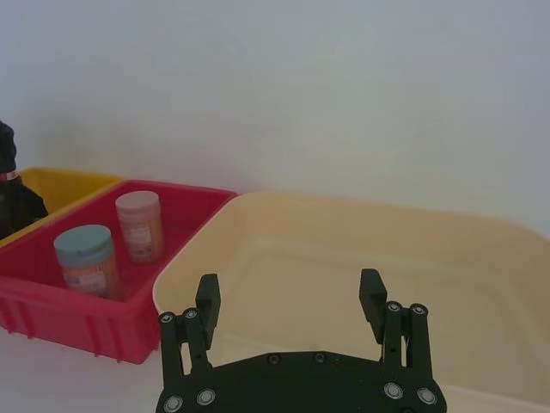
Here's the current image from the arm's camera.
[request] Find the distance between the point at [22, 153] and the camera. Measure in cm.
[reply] 56.4 centimeters
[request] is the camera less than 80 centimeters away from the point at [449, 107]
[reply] yes
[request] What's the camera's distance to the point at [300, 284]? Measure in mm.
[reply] 398 millimeters
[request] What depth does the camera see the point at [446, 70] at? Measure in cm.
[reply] 33.4 centimeters
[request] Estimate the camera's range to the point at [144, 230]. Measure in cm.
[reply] 40.1 centimeters
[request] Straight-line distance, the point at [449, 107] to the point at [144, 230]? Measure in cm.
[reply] 36.4 centimeters
